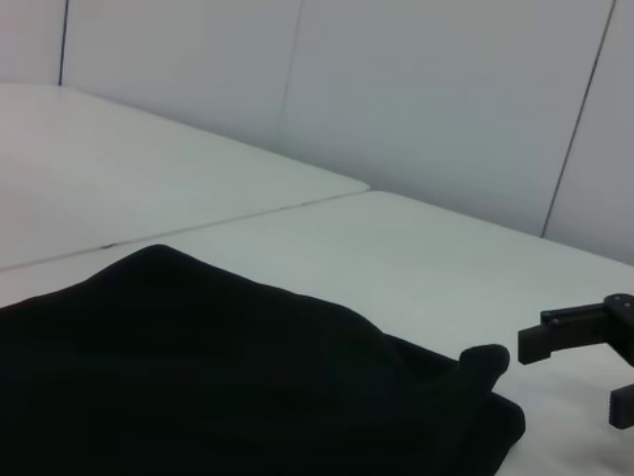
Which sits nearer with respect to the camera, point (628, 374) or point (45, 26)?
point (628, 374)

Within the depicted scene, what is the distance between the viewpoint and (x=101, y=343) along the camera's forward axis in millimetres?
417

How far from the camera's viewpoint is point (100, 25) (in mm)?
1081

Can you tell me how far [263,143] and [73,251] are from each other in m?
0.491

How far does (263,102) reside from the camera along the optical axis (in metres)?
1.012

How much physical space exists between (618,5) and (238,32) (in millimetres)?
440

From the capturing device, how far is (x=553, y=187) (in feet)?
2.859

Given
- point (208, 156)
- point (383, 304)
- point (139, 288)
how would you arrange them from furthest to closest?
point (208, 156) → point (383, 304) → point (139, 288)

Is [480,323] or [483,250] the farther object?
[483,250]

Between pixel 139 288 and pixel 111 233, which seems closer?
pixel 139 288

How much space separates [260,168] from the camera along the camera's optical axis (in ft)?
2.983

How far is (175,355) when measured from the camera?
419mm

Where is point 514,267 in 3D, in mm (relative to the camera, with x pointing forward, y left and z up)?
(736, -179, -27)

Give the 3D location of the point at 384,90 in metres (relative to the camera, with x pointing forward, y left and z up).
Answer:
(0.937, -0.078, 0.170)

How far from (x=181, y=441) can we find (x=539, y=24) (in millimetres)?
658

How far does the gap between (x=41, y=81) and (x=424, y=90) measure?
0.533m

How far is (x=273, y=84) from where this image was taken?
39.40 inches

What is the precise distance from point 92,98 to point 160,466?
34.08 inches

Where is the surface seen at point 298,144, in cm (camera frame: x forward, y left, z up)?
(100.0, 2.3, 11.7)

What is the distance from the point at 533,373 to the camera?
51.2 centimetres

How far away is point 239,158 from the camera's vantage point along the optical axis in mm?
933

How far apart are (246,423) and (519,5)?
0.635 metres

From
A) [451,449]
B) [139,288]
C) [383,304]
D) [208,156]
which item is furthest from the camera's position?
[208,156]
